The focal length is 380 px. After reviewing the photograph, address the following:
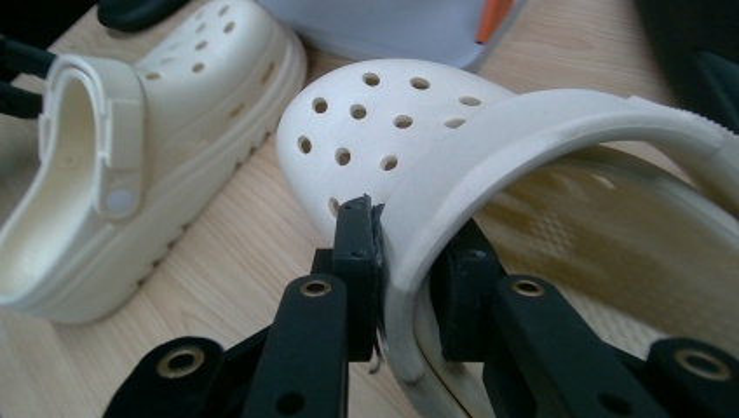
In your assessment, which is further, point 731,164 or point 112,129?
point 112,129

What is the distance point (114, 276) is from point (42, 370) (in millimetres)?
89

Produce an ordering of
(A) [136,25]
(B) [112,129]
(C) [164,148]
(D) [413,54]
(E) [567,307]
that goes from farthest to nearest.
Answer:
(A) [136,25]
(D) [413,54]
(C) [164,148]
(B) [112,129]
(E) [567,307]

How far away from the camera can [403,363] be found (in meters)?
0.082

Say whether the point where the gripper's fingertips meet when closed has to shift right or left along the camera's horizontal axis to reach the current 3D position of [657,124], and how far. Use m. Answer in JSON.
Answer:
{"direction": "right", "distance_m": 0.051}

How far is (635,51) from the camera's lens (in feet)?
0.729

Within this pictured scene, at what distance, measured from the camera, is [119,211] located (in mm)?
223

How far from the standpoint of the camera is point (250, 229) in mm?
251

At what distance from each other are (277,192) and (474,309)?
20.2 cm

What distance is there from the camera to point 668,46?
19.9 cm

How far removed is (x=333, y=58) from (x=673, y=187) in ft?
0.849

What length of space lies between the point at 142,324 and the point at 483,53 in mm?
283

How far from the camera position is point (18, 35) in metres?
0.499

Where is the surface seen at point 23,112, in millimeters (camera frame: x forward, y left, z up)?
(287, 263, 73)

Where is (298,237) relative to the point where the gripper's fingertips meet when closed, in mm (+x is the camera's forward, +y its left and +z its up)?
(124, 52, -12)

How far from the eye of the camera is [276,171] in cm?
26.6

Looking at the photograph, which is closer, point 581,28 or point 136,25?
point 581,28

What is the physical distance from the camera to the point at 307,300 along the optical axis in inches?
2.66

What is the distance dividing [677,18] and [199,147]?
0.924 feet

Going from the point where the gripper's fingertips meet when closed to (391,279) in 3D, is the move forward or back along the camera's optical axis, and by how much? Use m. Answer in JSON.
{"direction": "back", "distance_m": 0.033}

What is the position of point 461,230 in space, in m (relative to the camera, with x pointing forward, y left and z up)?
(0.085, -0.021, -0.005)

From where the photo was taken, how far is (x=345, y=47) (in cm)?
28.8

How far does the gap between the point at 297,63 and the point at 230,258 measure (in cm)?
14.8

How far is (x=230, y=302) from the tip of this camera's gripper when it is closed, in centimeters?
16.0

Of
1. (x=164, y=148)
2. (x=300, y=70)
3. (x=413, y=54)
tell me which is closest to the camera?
(x=164, y=148)

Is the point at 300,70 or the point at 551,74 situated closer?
the point at 551,74

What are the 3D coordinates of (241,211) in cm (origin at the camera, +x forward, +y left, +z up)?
(26.0, 8.8, -0.2)
